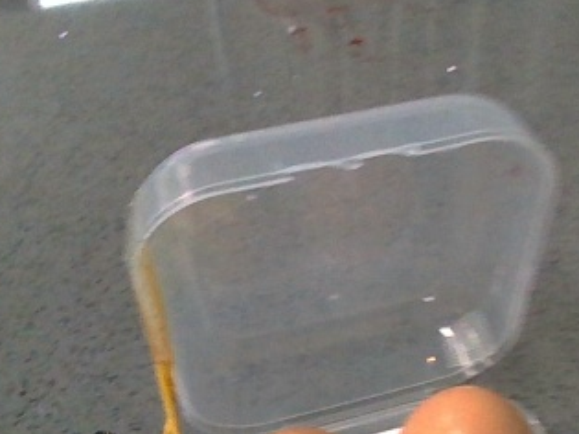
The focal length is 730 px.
Tell me which of the surface at column 89, row 182 and the surface at column 144, row 427 is more distant from the lens.
[1] the surface at column 89, row 182
[2] the surface at column 144, row 427

1

Estimate the camera's range to the surface at column 136, row 363.
[1] 0.46 m
[2] 0.30 m
[3] 0.71 m

2

Compared with the surface at column 554, row 341, is the surface at column 34, row 265 closer to the camera?
[1] No
[2] Yes

1

How far does the surface at column 405, row 429 lie from the point of view of this shot?
[1] 0.20 m
[2] 0.37 m

1

depth of the surface at column 0, row 186
[1] 0.43 m
[2] 0.20 m
[3] 0.09 m

1

